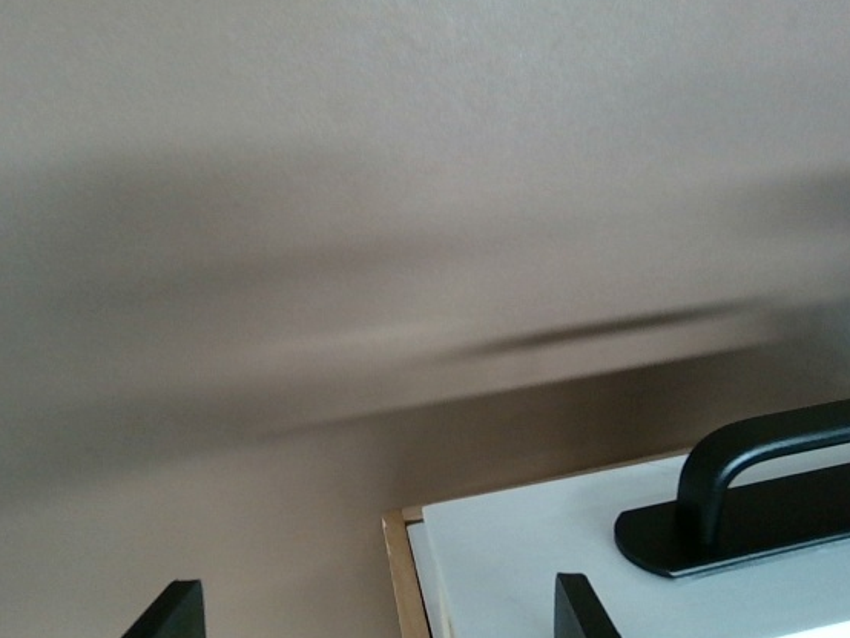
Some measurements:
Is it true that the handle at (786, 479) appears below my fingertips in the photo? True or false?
False.
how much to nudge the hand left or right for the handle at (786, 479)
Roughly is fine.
6 inches right.
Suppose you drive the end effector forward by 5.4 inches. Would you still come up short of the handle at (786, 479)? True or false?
False.
